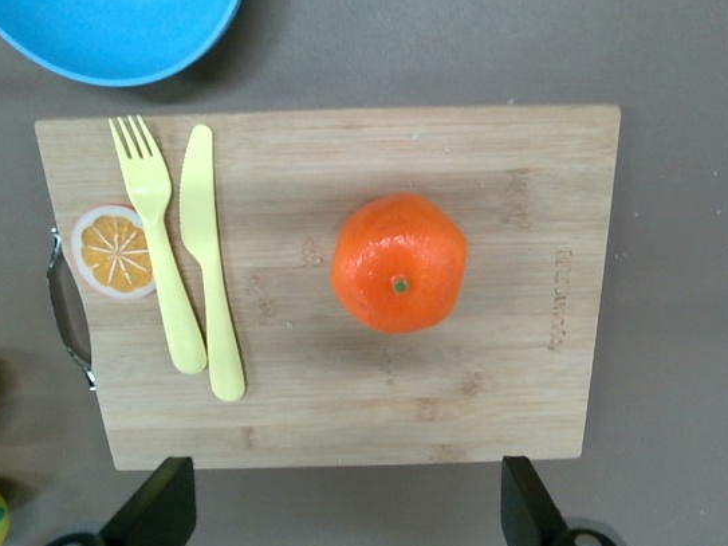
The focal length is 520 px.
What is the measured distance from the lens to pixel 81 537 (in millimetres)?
110

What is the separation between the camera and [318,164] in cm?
29.9

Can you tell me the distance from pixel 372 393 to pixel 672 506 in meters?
0.256

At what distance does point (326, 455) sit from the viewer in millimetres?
363

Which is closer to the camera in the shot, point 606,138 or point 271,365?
point 606,138

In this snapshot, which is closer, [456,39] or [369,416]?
[456,39]

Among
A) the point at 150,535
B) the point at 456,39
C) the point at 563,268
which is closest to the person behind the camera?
the point at 150,535

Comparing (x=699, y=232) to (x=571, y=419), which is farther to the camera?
(x=571, y=419)

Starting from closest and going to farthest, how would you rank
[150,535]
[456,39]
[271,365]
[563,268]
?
[150,535], [456,39], [563,268], [271,365]

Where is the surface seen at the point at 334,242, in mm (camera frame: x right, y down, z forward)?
(-17, -19, 313)

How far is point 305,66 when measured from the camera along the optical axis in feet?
0.968

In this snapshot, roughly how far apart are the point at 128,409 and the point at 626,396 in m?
0.344

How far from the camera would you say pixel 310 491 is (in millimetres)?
389

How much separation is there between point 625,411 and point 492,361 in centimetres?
11.4

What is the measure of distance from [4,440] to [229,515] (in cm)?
16.9

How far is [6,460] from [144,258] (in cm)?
20.6

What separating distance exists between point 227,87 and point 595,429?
0.337m

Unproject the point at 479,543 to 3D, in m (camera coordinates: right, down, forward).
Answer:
(0.091, 0.213, 0.403)

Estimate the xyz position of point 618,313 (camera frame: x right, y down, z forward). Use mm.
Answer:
(170, 27, 339)

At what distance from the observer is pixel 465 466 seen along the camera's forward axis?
380mm

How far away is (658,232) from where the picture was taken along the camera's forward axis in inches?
12.66

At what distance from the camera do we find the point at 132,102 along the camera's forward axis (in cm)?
30.3

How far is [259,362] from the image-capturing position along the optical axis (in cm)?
34.0
